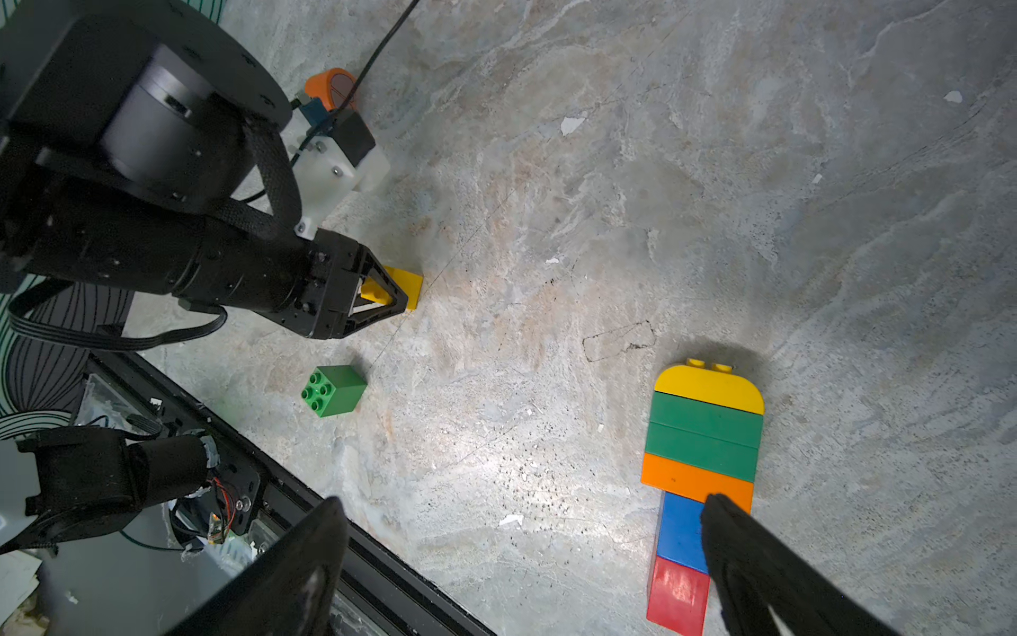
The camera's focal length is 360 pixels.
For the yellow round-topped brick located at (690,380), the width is 2.5 cm.
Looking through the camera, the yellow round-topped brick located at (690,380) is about 23.5 cm away.
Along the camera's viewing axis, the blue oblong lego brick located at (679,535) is 22.8 cm out.
